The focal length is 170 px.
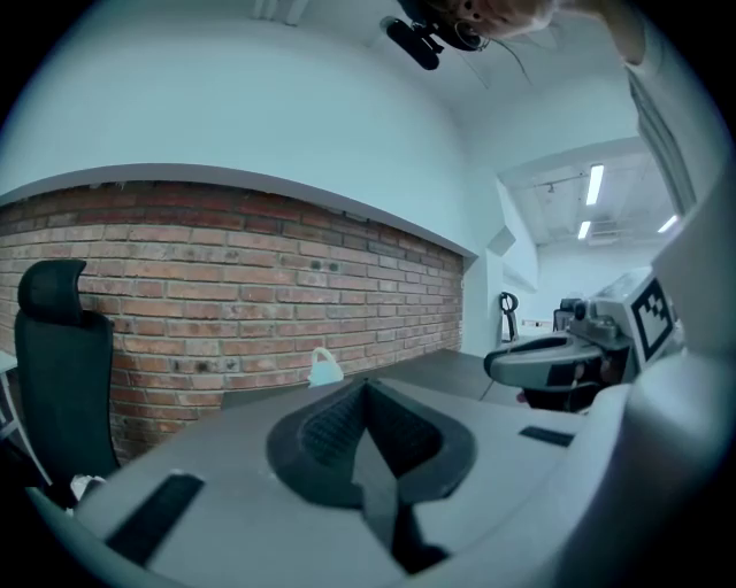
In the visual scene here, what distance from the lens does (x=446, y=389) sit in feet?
1.788

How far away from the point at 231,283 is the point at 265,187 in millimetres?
322

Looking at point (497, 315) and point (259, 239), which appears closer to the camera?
point (259, 239)

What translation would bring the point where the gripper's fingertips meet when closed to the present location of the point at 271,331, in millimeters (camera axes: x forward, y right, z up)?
(422, -328, -72)

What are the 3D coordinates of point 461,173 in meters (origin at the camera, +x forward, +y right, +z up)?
(1.096, 0.734, 0.939)

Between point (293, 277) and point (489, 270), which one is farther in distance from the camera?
point (489, 270)

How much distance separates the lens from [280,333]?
54.6 centimetres

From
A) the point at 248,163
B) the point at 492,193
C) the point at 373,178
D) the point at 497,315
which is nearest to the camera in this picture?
the point at 248,163

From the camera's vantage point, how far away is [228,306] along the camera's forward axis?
457 mm

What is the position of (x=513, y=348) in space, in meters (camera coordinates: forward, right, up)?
(0.130, 0.136, -0.051)

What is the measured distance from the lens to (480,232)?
3.635 feet

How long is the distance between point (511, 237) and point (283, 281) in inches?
61.23

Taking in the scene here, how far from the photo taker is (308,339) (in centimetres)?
60.2

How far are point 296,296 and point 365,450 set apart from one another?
49.8cm

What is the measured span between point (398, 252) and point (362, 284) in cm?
27.4

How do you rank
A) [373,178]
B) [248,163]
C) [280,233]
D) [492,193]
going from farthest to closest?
[492,193] → [373,178] → [280,233] → [248,163]

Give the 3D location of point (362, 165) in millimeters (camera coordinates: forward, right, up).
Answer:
(584, -18, 499)

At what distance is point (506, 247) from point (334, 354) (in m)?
1.515

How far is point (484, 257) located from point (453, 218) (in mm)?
404

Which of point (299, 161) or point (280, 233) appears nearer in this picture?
point (299, 161)

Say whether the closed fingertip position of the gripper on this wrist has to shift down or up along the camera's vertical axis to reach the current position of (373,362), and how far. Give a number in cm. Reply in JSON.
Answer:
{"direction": "down", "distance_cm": 25.9}

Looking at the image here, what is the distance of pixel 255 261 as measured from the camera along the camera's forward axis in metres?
0.507

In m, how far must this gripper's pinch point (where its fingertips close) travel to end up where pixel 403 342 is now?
0.799

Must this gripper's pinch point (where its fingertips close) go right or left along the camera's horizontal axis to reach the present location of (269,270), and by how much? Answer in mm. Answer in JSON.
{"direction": "left", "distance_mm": 335}

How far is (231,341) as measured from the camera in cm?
45.8

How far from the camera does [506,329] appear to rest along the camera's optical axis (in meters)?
1.258

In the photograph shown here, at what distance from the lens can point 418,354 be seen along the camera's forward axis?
93.2 cm
